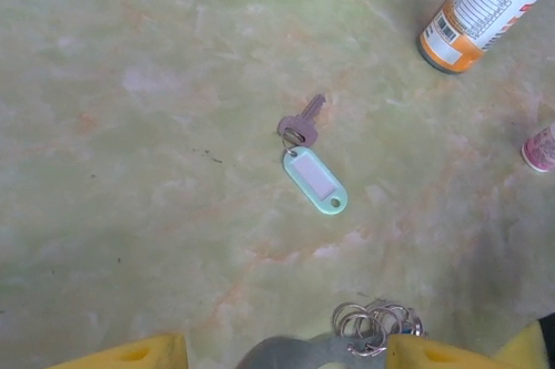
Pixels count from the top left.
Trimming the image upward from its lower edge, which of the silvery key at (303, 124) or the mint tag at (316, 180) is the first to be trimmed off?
The mint tag

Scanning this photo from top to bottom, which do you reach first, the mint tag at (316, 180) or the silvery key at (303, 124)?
The silvery key

